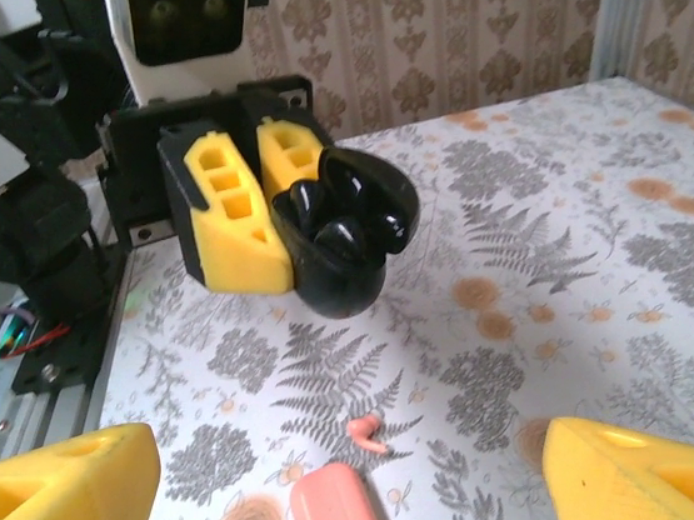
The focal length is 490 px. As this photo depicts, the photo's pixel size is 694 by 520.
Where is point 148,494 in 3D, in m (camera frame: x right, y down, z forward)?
(-0.037, 0.044, 0.090)

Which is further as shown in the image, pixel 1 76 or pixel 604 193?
pixel 604 193

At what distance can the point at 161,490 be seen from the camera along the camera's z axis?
32.5cm

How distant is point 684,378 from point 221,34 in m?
0.356

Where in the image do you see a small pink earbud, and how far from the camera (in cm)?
(367, 431), 32.8 cm

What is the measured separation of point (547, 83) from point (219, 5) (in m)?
0.749

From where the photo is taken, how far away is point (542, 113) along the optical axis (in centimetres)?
67.3

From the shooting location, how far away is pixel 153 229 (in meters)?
0.217

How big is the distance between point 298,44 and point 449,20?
0.223 meters

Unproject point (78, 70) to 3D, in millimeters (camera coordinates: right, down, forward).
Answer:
(-143, -101, 256)

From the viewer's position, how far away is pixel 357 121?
766 mm

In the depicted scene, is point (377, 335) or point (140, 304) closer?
point (377, 335)

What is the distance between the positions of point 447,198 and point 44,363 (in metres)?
0.426

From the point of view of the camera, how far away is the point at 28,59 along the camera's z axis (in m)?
0.273

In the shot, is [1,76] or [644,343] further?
[644,343]

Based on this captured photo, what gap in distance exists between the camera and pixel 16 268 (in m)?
0.393

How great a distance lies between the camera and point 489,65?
756mm

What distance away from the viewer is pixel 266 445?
34.0cm
